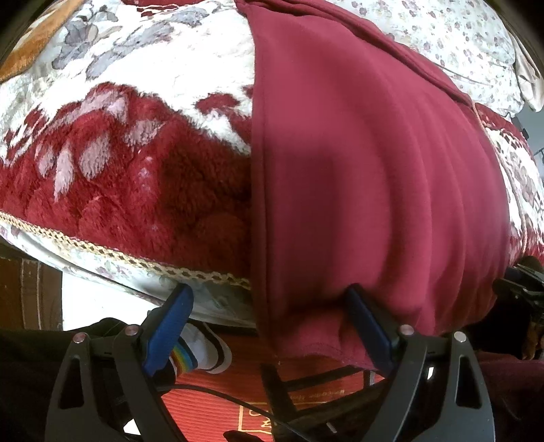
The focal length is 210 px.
Quick one: depth of point (215, 262)? Answer in millimetres. Reply in plain English. It's about 97 mm away.
How far is point (209, 296) located from point (391, 114)? Answer in millimetres. Reply in plain English. That's roughly 152 mm.
Could you estimate how far point (175, 74) is from the camera? Answer in millimetres. Reply in plain English. Roughly 90 mm from the viewpoint.
Can you tell how far point (235, 232) is from the camera? Answer in millimetres. Reply in plain English. I'd estimate 93 mm.
Along the viewing direction, how far away is point (209, 296)? Answer in millimetres. Reply in plain English. Around 114 mm.
distance from camera to point (301, 189)? Answer in millimetres. Reply in plain English. 96 mm.
distance from point (235, 232) to point (215, 262)? Answer in millimetres. Reply in plain English. approx 18 mm
39 mm: is point (391, 114) farther than that from the camera? Yes.
